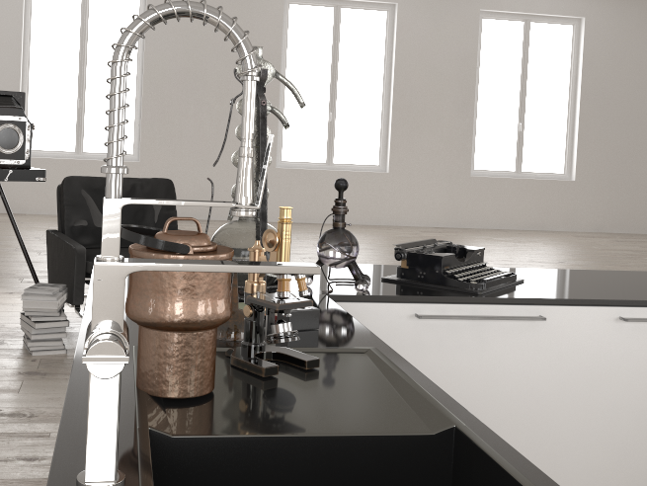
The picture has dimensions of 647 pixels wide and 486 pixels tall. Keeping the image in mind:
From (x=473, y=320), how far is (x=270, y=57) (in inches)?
432

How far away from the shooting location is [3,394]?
4190 mm

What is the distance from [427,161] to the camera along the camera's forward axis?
13729 mm

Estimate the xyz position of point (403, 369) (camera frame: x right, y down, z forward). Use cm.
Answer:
(15, 23, 165)

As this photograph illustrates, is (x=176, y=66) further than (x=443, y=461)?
Yes

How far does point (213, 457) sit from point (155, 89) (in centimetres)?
1189

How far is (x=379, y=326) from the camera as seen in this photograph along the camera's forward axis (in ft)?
7.95

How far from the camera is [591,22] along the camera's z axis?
14.1 metres

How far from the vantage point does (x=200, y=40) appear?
41.6 ft

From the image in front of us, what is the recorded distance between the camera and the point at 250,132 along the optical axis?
1.03m

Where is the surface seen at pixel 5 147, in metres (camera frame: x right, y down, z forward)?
(-2.01, -0.60, 5.38)

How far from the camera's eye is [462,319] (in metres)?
2.48

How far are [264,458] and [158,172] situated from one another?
11842 mm

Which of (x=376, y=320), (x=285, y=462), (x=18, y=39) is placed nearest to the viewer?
(x=285, y=462)

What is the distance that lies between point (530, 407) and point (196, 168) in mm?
10775

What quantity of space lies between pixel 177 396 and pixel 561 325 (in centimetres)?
147

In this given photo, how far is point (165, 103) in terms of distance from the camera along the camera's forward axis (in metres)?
12.7

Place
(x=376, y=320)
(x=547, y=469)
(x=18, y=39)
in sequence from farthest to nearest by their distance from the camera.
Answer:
1. (x=18, y=39)
2. (x=547, y=469)
3. (x=376, y=320)

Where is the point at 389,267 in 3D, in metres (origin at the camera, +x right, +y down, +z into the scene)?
(0.22, 0.08, 2.96)

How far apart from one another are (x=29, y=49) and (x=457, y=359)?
11.3 meters

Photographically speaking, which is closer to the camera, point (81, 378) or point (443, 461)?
point (443, 461)

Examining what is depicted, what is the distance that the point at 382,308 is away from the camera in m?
2.42

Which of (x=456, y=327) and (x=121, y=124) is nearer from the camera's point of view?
(x=121, y=124)
